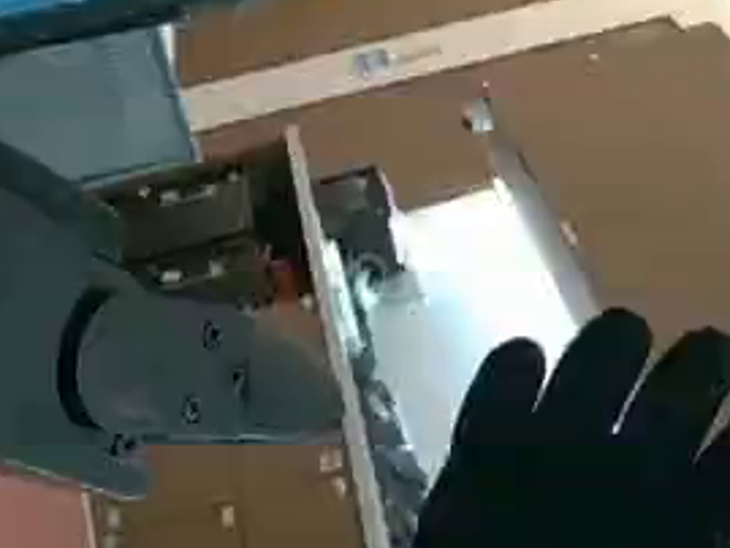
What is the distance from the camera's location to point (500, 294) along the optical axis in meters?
3.071

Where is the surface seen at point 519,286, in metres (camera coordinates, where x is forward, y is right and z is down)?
(3.078, 0.447, 0.032)

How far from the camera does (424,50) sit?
4014 mm

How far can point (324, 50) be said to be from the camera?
4.118m

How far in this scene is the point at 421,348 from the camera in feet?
9.751

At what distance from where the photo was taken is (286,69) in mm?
4056

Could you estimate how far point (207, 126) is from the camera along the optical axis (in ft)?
12.565

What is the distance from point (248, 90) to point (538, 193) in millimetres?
1319

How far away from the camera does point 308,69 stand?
13.228 feet

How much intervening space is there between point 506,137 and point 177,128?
243.4cm

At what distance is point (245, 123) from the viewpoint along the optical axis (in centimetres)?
382.5

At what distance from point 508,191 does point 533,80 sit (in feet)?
1.718

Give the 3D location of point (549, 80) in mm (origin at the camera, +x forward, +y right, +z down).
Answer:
(3613, 635, -669)

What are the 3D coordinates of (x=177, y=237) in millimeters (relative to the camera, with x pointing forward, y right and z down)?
(3349, -584, -119)

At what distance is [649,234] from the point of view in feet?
9.769
